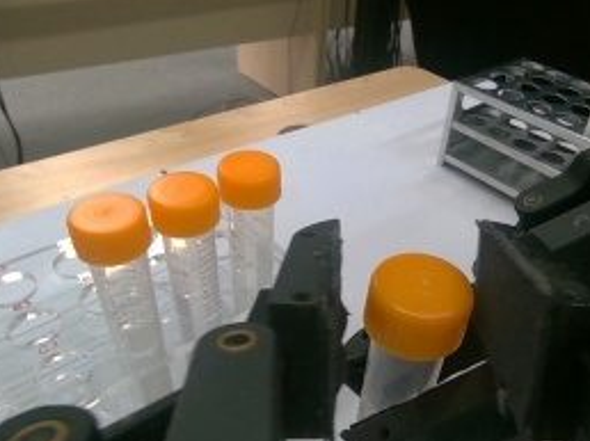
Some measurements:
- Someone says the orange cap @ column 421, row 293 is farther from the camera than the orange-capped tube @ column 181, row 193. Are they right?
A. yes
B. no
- B
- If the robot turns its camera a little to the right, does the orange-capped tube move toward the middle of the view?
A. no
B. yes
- A
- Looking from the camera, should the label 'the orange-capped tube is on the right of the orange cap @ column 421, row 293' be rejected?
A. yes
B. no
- A
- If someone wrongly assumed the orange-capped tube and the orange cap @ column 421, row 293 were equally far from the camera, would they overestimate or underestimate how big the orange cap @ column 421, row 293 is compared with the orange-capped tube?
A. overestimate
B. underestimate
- A
